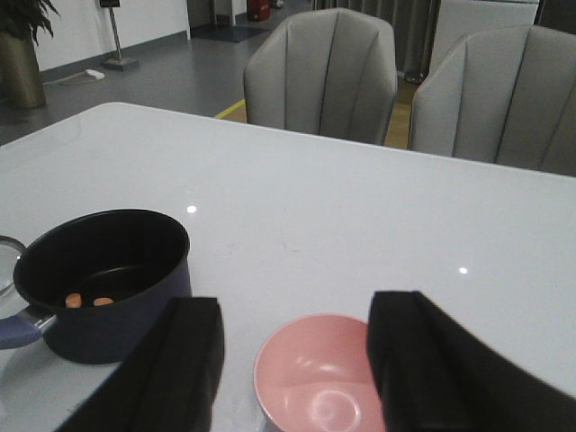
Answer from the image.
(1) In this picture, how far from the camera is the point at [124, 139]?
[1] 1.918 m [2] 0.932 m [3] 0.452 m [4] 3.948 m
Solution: [2] 0.932 m
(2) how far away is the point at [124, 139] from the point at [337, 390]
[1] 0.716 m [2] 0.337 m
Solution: [1] 0.716 m
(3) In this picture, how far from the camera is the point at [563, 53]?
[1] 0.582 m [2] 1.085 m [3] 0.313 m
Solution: [2] 1.085 m
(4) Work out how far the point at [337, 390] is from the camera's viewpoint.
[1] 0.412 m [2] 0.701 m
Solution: [1] 0.412 m
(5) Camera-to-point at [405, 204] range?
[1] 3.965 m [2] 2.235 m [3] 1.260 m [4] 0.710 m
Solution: [4] 0.710 m
